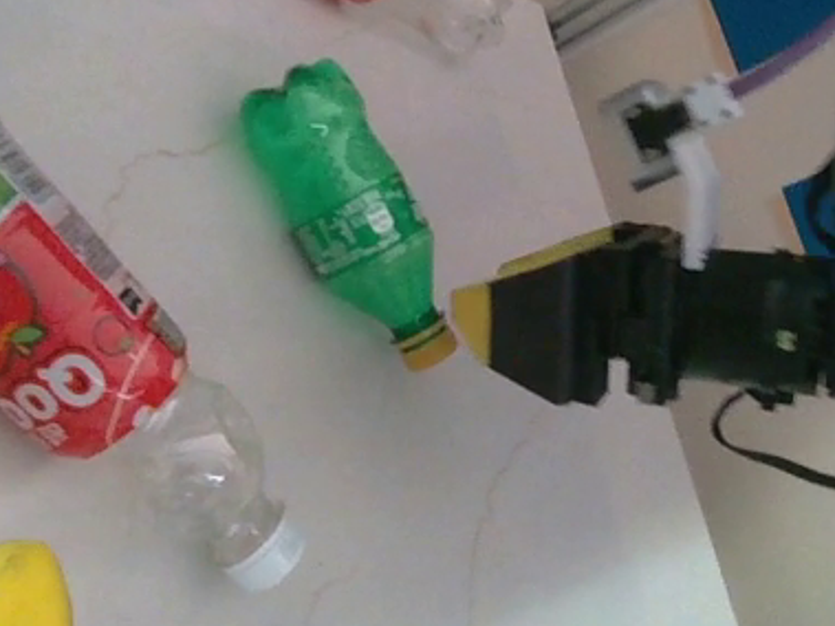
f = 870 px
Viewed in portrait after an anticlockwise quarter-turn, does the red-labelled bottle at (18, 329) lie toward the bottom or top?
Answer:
bottom
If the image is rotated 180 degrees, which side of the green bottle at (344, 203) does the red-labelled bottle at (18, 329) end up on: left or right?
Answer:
right
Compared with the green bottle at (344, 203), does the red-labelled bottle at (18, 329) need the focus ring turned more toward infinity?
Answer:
no
